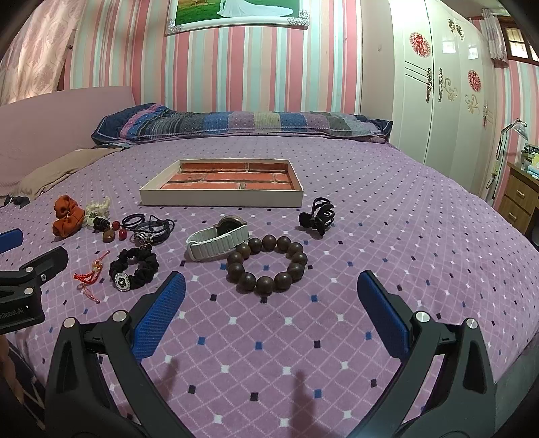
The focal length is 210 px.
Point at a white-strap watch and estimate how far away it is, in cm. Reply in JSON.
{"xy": [216, 241], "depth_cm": 24.4}
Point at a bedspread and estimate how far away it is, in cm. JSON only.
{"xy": [302, 362], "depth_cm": 14.8}
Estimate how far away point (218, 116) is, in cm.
123.0
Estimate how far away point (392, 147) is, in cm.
120.5
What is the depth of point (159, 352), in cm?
14.3
